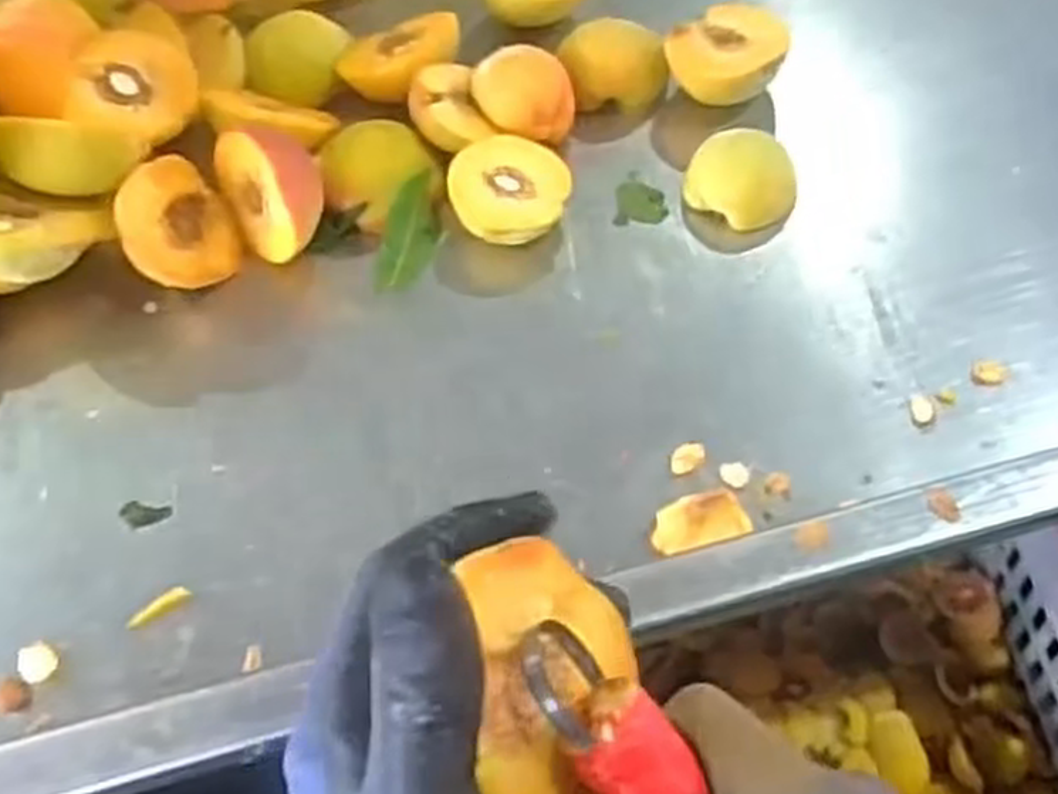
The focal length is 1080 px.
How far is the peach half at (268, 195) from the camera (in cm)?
49.7
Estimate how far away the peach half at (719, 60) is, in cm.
56.1
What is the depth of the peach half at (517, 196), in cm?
51.4
